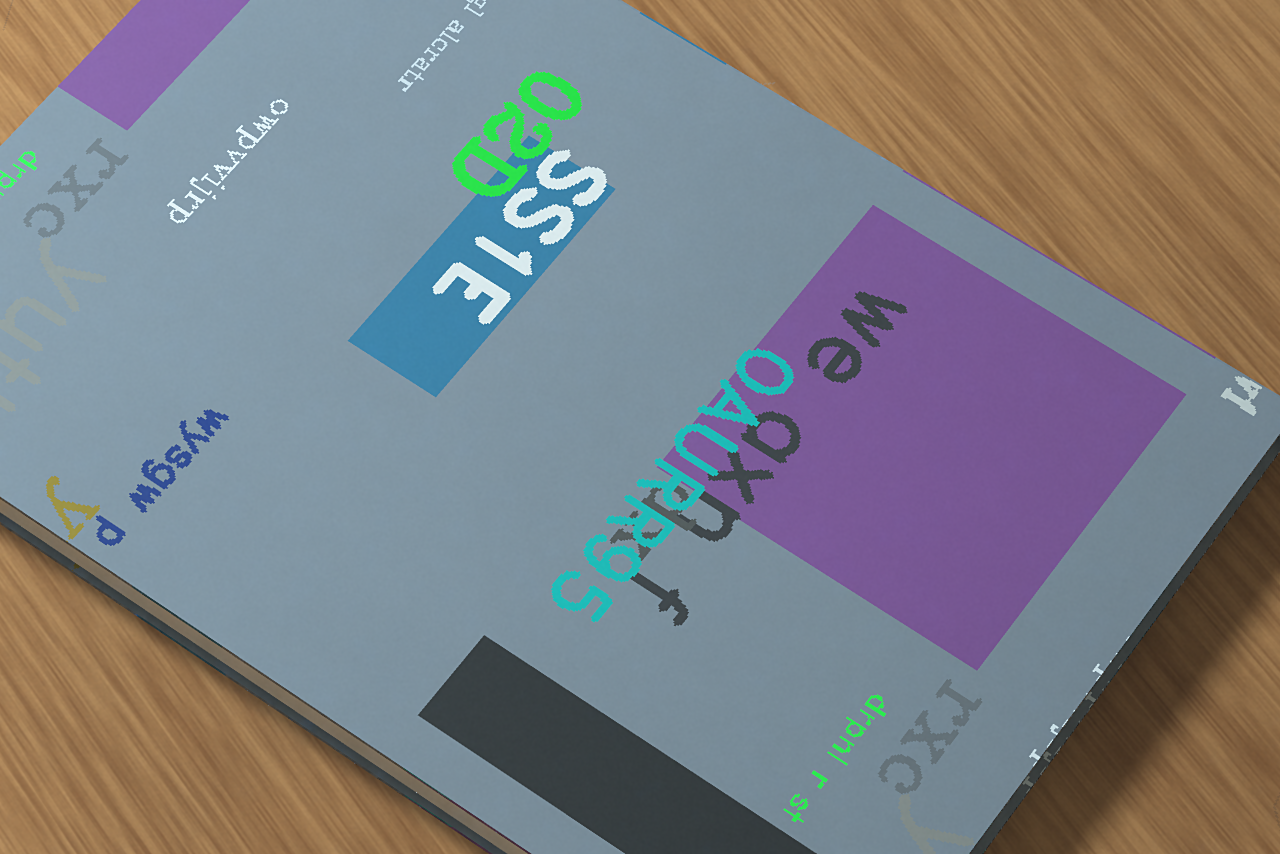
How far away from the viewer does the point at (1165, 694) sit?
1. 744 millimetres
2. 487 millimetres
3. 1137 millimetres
1
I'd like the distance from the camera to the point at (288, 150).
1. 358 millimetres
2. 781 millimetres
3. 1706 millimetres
2
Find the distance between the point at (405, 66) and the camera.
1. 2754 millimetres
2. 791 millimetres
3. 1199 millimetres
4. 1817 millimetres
2
